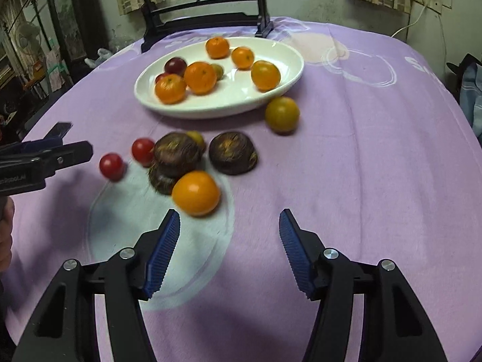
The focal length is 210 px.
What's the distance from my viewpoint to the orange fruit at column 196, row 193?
15.3 cm
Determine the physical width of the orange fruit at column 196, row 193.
3.5 cm
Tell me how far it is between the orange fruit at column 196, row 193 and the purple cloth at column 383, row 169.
18.0 cm
